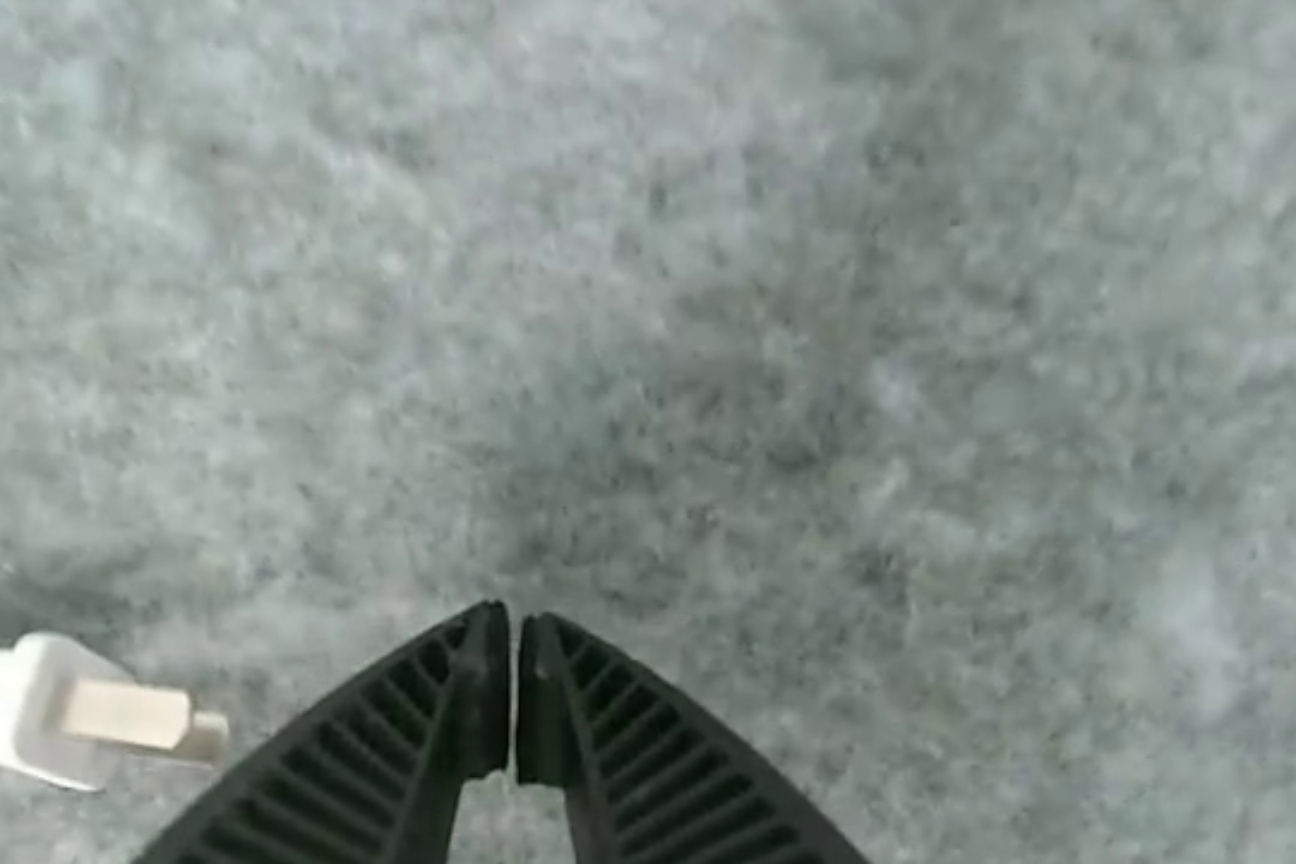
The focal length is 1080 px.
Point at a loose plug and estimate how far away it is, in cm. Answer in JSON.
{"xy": [37, 711], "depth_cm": 11.9}
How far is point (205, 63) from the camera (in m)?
0.13
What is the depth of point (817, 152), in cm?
13.6
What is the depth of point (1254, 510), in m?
0.14
